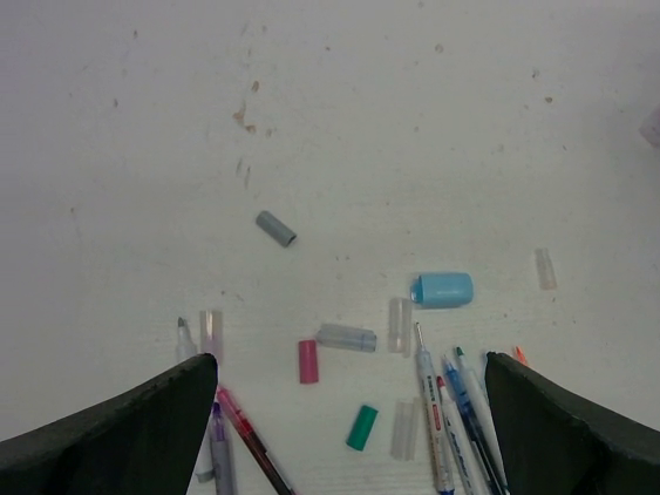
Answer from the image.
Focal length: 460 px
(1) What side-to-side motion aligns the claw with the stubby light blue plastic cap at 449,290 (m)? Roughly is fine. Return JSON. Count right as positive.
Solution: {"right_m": 0.06}
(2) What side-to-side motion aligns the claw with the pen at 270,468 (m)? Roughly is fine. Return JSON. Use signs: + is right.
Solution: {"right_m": -0.07}
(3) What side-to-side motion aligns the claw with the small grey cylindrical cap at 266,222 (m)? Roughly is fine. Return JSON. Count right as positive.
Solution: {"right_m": -0.08}
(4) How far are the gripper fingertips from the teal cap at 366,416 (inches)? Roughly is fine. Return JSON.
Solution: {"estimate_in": 7}
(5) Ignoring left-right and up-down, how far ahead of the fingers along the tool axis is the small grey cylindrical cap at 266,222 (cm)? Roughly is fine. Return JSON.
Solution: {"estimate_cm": 18}
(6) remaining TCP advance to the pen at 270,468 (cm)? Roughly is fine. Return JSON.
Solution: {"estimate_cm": 3}
